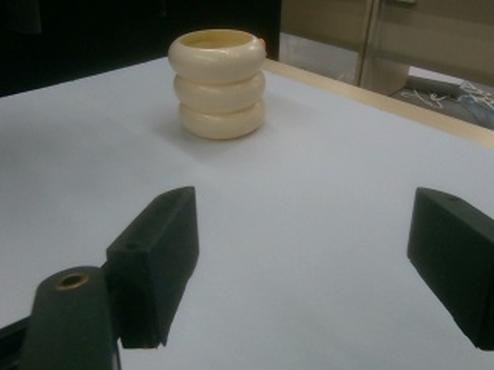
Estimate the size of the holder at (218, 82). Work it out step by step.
Real span ≈ 9.6 cm
Edges: (175, 84), (264, 84)
Span in the image = 264 - 175 = 89 px
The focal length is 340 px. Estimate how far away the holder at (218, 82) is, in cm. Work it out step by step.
Depth = focal length × real span / span in the image = 340 × 9.6 / 89 = 36.7 cm
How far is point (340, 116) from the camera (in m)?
0.43
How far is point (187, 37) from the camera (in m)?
0.37
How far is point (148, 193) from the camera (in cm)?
30.6
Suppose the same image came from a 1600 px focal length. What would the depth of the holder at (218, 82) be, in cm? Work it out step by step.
Depth = focal length × real span / span in the image = 1600 × 9.6 / 89 = 172.6 cm
